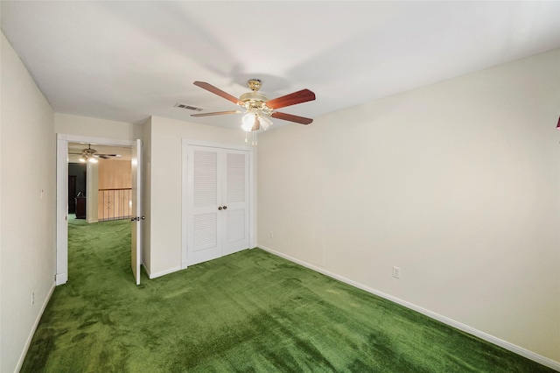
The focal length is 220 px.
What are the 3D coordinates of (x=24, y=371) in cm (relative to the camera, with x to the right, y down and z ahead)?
(-196, 142, 168)

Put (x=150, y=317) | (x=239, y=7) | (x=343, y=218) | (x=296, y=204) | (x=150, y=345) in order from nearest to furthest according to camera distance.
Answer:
(x=239, y=7) < (x=150, y=345) < (x=150, y=317) < (x=343, y=218) < (x=296, y=204)

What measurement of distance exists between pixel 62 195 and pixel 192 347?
300cm

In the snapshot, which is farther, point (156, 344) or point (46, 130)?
point (46, 130)

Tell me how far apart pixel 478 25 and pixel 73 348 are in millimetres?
4003

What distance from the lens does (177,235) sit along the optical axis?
3584mm

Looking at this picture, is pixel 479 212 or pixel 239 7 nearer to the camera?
pixel 239 7

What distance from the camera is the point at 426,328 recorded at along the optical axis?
218 centimetres

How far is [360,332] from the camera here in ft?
6.98

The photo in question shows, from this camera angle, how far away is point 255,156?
4672 mm

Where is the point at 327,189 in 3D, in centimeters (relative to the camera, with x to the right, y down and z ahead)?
(73, 5, 335)

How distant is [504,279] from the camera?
1947mm

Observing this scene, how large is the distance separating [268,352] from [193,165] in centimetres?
293

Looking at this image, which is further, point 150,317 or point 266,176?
point 266,176

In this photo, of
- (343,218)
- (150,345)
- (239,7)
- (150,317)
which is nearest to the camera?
(239,7)

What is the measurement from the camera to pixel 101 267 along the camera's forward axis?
3654 millimetres

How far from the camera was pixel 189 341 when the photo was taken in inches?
79.6

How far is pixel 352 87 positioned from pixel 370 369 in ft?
8.52

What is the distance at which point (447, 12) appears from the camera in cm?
134

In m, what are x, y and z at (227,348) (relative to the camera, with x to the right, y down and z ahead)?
(-0.46, 1.42, 1.92)

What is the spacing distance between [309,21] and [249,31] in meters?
0.40

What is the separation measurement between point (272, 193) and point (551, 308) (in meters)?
3.55

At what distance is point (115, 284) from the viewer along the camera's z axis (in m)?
3.08
